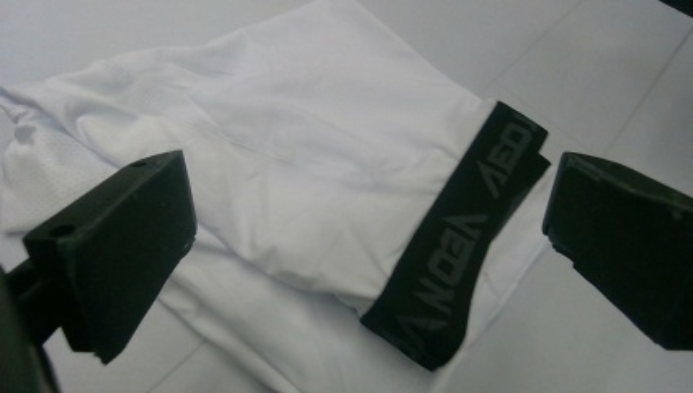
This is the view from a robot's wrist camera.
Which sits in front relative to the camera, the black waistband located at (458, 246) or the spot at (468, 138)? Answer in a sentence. Of the black waistband located at (458, 246) and the spot at (468, 138), nearest the camera position is the black waistband located at (458, 246).
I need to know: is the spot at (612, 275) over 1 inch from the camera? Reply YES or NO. YES.
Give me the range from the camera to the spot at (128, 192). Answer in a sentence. The range from the camera to the spot at (128, 192) is 7 centimetres.
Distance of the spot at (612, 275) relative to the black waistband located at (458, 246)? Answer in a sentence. Going straight from the black waistband located at (458, 246) to the spot at (612, 275) covers 10 centimetres.
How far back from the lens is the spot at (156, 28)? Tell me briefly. The spot at (156, 28) sits 23 centimetres from the camera.
